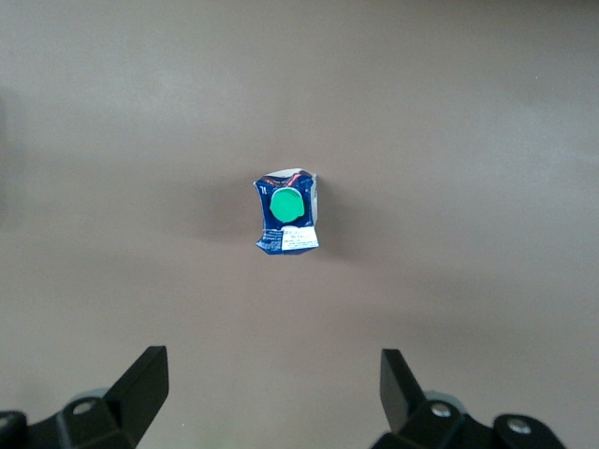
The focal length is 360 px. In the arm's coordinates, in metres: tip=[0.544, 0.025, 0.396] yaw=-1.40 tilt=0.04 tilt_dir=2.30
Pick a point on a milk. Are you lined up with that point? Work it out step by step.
Milk: at (286, 212)
Where the gripper would land: (301, 229)
Offset right in the image ≈ -0.008 m
Offset up in the image ≈ 0.046 m
Image right, in the arm's axes = (cos(yaw), sin(yaw)) = (cos(-1.40), sin(-1.40)) = (0.170, -0.985)
Image up, in the arm's axes = (-sin(yaw), cos(yaw)) = (0.985, 0.170)
Move = offset right · image right + offset up · image up = -0.008 · (0.170, -0.985) + 0.046 · (0.985, 0.170) = (0.044, 0.016) m
Goal = tip + move = (0.544, 0.025) + (0.044, 0.016) = (0.588, 0.041) m
Length of the move = √(0.044² + 0.016²) = 0.047 m
Lined up (within 0.02 m)? 0.047 ≥ 0.02, so no
